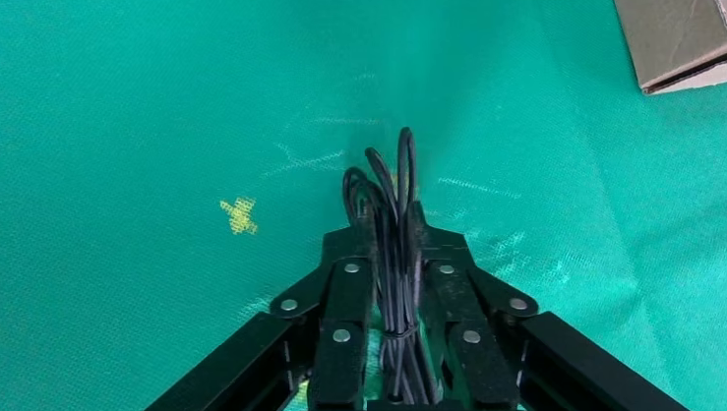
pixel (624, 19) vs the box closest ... The box
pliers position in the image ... Pliers not visible
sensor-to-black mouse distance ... Can't see any black mouse
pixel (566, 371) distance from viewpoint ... 3.3 inches
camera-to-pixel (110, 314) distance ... 5.7 inches
